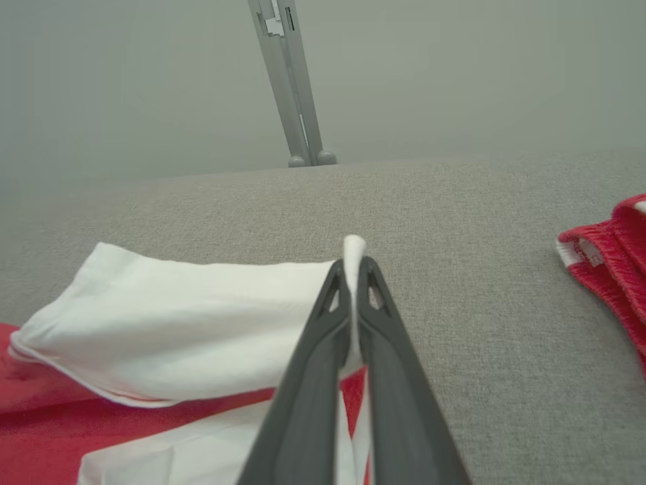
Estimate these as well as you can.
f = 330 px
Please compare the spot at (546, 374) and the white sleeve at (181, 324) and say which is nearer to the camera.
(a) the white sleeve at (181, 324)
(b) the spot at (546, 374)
a
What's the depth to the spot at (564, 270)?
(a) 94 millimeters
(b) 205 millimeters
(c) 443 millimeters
b
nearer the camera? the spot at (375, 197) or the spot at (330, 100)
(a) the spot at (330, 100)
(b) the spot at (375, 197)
b
